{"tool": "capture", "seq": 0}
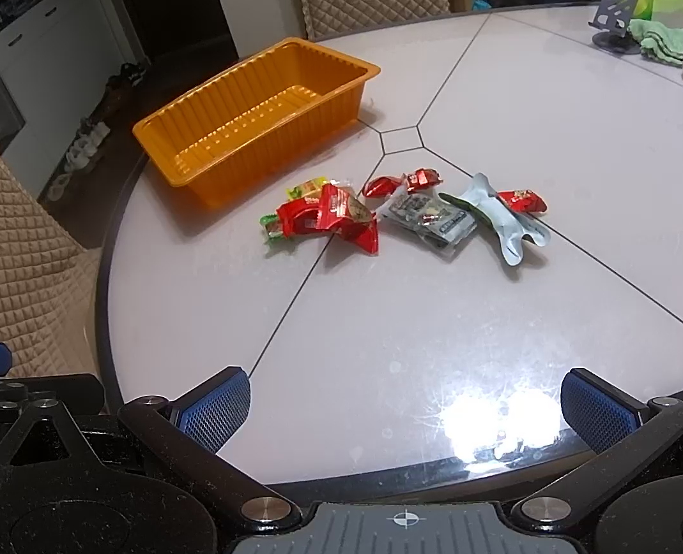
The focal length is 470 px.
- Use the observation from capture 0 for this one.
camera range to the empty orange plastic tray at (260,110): 654 mm.
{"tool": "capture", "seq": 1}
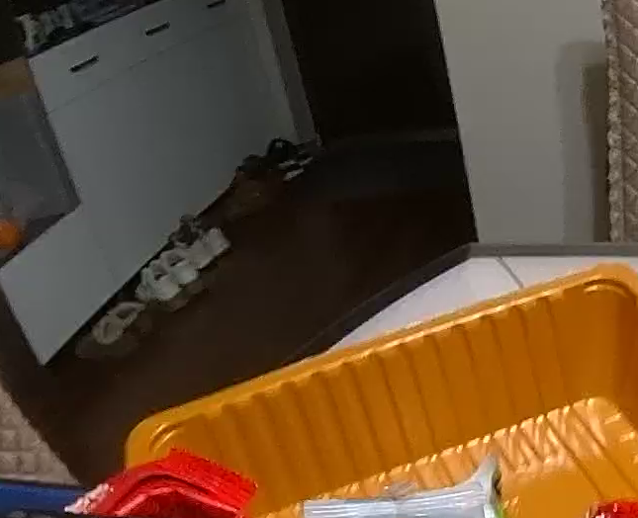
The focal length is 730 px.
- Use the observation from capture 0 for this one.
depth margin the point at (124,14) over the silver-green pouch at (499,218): 2340 mm.
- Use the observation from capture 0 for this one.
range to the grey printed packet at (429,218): 414 mm.
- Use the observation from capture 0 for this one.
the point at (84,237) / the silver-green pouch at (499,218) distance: 1965 mm.
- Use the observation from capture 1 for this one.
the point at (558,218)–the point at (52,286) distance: 1458 mm.
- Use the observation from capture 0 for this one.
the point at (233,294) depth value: 446 mm.
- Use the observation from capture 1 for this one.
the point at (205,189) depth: 2775 mm.
